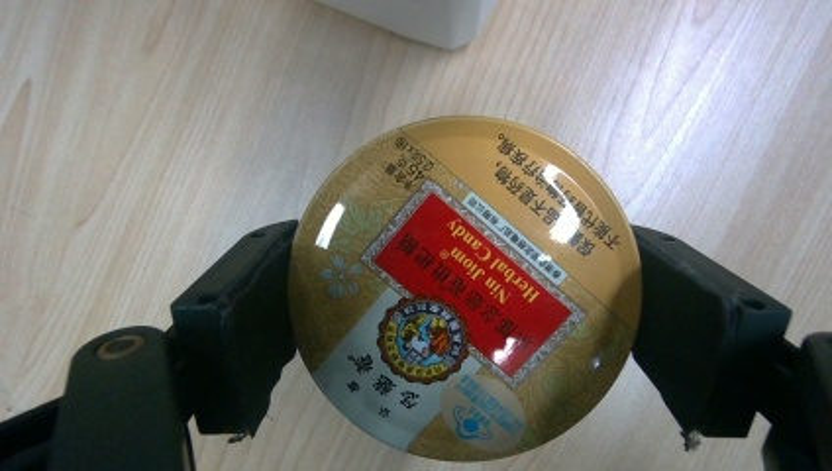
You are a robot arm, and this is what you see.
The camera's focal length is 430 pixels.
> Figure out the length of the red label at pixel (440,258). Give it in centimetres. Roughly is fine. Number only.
4
